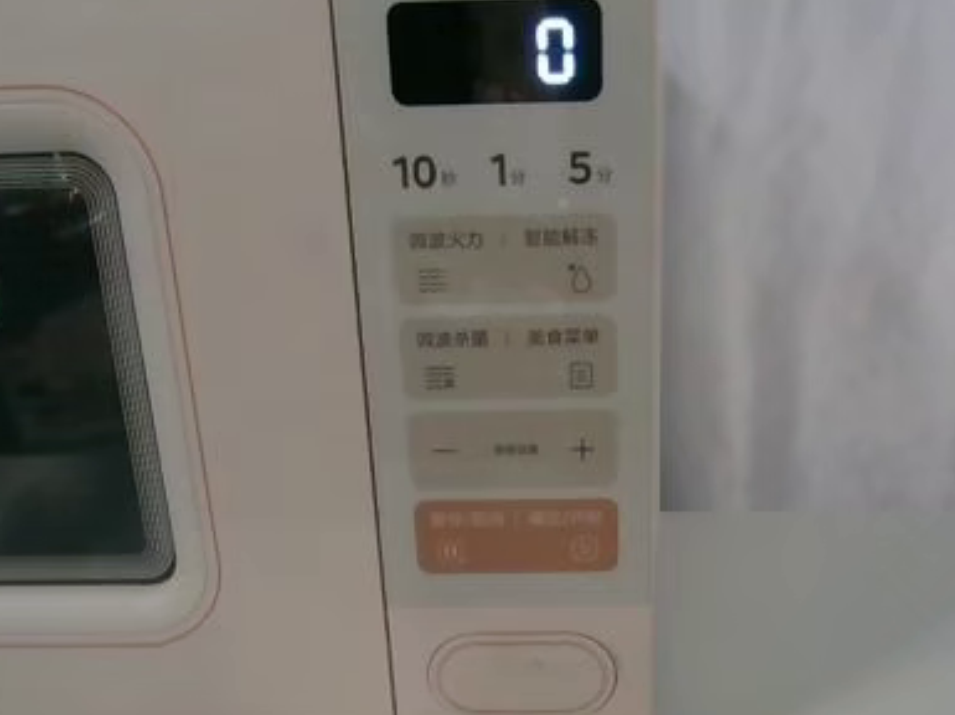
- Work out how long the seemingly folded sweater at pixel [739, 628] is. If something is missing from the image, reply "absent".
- absent
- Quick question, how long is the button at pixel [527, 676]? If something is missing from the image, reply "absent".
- 57 mm
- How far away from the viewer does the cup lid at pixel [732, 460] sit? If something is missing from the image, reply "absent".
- absent
